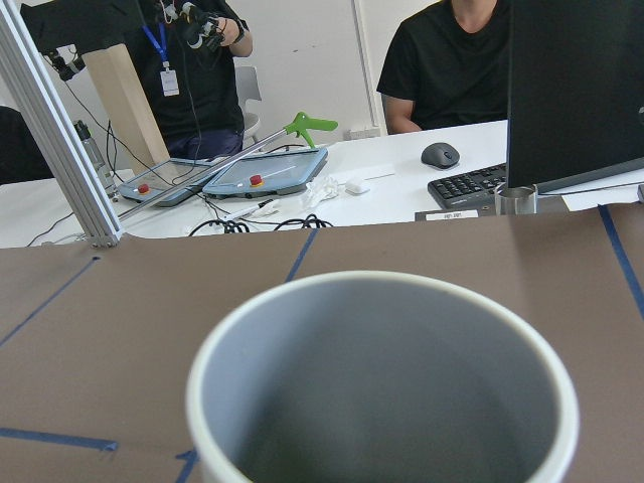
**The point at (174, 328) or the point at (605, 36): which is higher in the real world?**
the point at (605, 36)

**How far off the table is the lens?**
347 millimetres

